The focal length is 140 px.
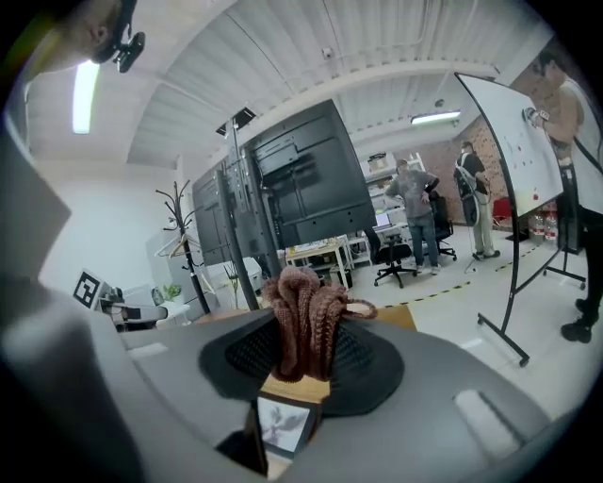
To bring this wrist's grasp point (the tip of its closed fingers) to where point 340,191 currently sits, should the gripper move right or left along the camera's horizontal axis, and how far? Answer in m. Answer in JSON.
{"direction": "right", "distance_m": 0.167}

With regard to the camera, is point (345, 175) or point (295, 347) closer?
point (295, 347)

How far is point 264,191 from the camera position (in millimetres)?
644

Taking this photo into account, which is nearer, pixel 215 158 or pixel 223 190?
pixel 223 190

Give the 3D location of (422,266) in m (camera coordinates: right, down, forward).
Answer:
(1.834, 0.404, 1.790)

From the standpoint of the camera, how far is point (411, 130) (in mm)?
2193

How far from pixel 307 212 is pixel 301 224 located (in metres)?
0.062

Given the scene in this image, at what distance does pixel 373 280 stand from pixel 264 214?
7.057ft

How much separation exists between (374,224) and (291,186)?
16.07 inches

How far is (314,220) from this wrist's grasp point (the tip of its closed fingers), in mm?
520

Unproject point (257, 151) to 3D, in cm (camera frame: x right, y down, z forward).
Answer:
(-25.1, -49.2, 69.5)

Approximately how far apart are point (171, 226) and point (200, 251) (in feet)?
2.616

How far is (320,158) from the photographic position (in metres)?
0.587

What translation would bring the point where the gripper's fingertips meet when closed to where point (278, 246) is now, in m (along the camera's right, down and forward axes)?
(-0.112, -0.021, 0.572)

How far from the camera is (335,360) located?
0.269 feet

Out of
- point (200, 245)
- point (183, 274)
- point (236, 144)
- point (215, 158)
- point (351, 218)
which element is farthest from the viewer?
point (215, 158)

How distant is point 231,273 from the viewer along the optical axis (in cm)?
197.9

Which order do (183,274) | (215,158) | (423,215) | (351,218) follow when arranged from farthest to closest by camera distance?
1. (215,158)
2. (423,215)
3. (183,274)
4. (351,218)

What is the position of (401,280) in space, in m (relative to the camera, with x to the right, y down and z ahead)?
(1.428, 0.585, 1.778)

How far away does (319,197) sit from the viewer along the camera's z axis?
1.991 ft

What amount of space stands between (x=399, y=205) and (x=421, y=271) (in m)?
1.666

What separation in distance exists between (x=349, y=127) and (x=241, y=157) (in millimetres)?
2831

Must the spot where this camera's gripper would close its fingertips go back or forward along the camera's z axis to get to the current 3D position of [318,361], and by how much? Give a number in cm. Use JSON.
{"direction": "back", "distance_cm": 2.4}

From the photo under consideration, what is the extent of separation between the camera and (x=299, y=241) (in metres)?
0.647

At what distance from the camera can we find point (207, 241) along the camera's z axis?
919 mm

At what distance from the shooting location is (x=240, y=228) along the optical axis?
75.4 centimetres

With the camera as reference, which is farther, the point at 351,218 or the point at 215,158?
the point at 215,158
